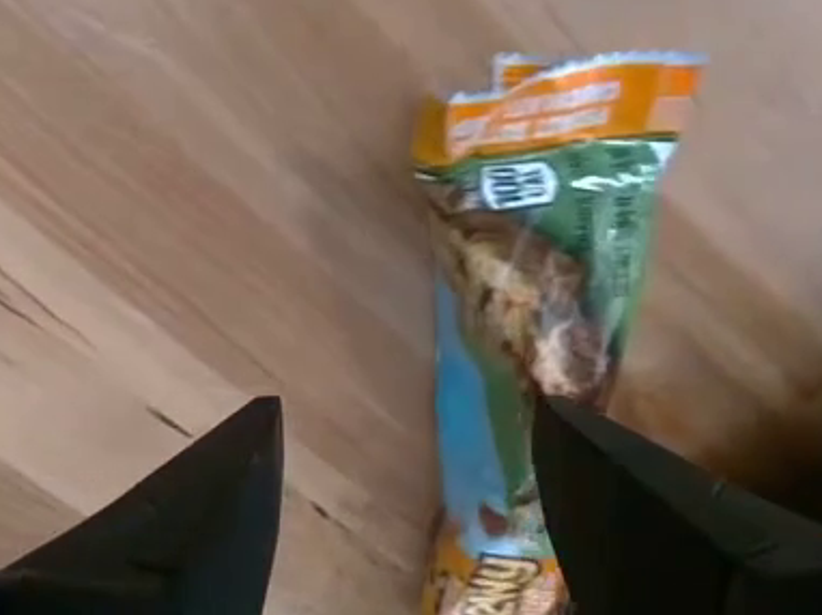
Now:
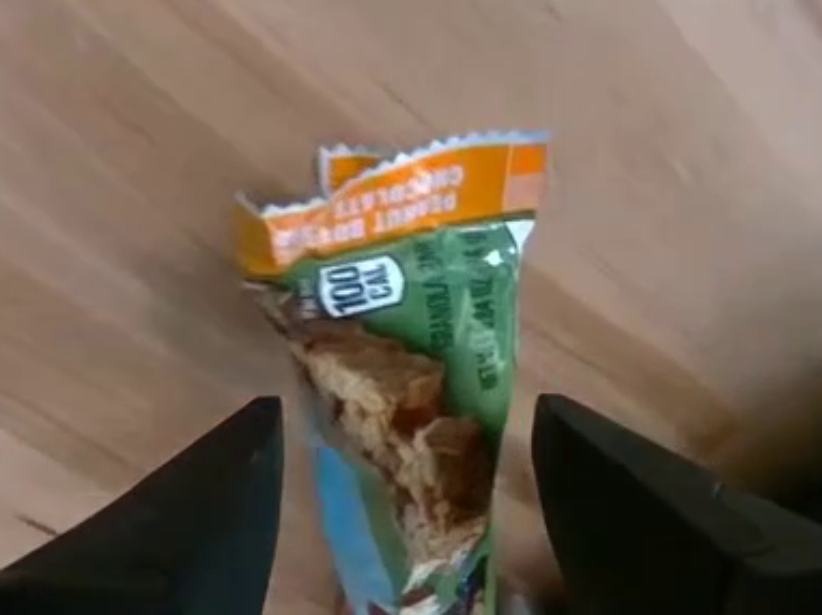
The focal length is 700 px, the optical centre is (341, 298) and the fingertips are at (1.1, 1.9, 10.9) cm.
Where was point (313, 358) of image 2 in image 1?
[470, 246]
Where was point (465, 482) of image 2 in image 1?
[590, 384]
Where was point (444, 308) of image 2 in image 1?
[589, 213]
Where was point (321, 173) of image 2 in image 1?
[495, 75]
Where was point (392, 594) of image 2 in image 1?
[505, 495]
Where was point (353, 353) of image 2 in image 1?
[507, 246]
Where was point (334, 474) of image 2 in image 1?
[464, 369]
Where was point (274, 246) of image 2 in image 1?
[449, 137]
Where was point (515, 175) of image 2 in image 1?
[664, 96]
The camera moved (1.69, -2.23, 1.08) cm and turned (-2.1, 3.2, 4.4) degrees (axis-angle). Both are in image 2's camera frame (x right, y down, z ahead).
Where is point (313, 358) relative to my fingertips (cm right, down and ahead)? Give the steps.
Match in image 1: (470, 246)
Lens distortion: small
With the camera's turn undone = (470, 246) rotated by (2.1, -3.2, -4.4) degrees = (425, 212)
Disparity in y = 212 - 358 = -146 px
Pixels from centre = 212 - 298 = -86 px
Depth = (focal length * move down - pixels from centre * move ahead) / disparity = (700 * (-2.23) - (-86) * 1.08) / (-146) = (-1561 - (-92.88)) / (-146) = -1468.12 / (-146) = 10.1 cm
Right of the camera = (x - centre x) * depth / focal length = (313 - 341) * 10.1 / 700 = -0.4 cm
Down from the camera = (y - centre y) * depth / focal length = (358 - 298) * 10.1 / 700 = 0.9 cm
From the fingertips = (right, down, depth) - fingertips = (-0.4, 0.9, 10.1) - (1.1, 1.9, 10.9) = (-1.5, -1.0, -0.8) cm
Between the fingers? maybe
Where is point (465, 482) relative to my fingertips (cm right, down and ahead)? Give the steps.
Match in image 1: (590, 384)
Lens distortion: small
With the camera's turn undone = (590, 384) rotated by (2.1, -3.2, -4.4) degrees = (551, 339)
Disparity in y = 339 - 482 = -143 px
Pixels from centre = 339 - 298 = 41 px
Depth = (focal length * move down - pixels from centre * move ahead) / disparity = (700 * (-2.23) - 41 * 1.08) / (-143) = (-1561 - 44.28) / (-143) = -1605.28 / (-143) = 11.2 cm
Right of the camera = (x - centre x) * depth / focal length = (465 - 341) * 11.2 / 700 = 2.0 cm
Down from the camera = (y - centre y) * depth / focal length = (482 - 298) * 11.2 / 700 = 2.9 cm
From the fingertips = (right, down, depth) - fingertips = (2.0, 2.9, 11.2) - (1.1, 1.9, 10.9) = (0.9, 1.0, 0.3) cm
Between the fingers? maybe
